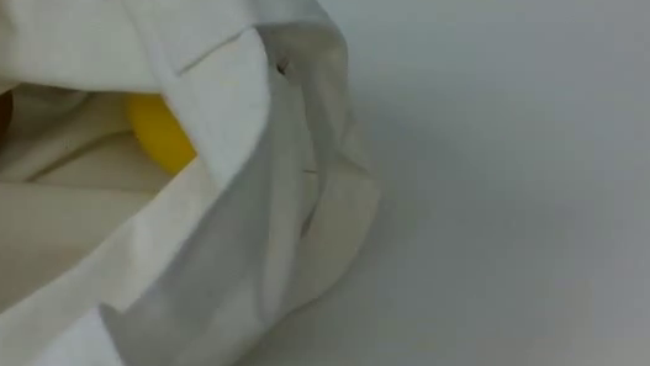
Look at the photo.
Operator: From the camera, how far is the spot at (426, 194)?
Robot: 0.432 m
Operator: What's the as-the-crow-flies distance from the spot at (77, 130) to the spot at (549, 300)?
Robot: 0.182 m
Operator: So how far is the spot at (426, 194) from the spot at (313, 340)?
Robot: 0.092 m
